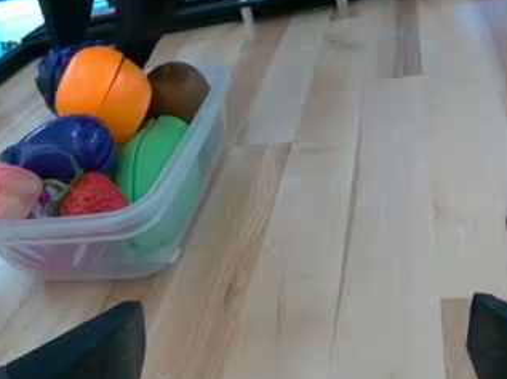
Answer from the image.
(1) How far does the small red strawberry lie from the point of view of this shot? I need it in centimeters. Answer in JSON.
Solution: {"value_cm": 24.4}
(2) How far should the jaws open to grab the small red strawberry? I need it in centimeters. Answer in JSON.
Solution: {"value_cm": 2.5}
(3) Work out how far the tupperware is from the camera's viewpoint. I need it in centimeters. Answer in JSON.
Solution: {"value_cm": 27.3}
(4) Distance of the small red strawberry at (x=93, y=195) relative to the tupperware at (x=178, y=202)? I need it in centimeters. Answer in JSON.
Solution: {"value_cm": 4.6}
